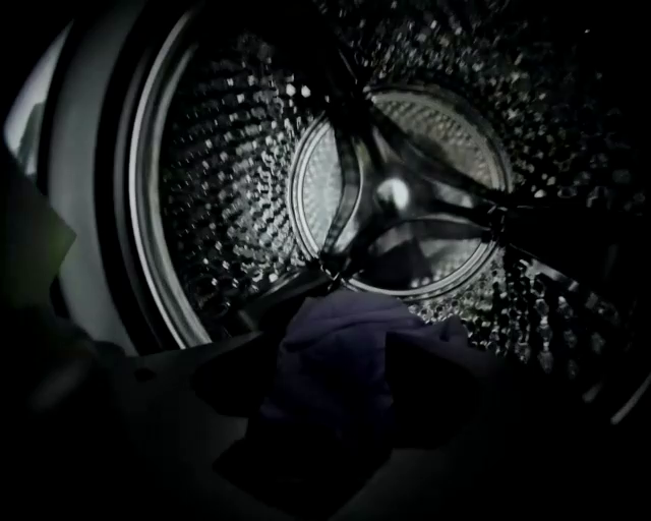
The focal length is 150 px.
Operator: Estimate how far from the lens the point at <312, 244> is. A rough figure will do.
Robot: ~424 mm.
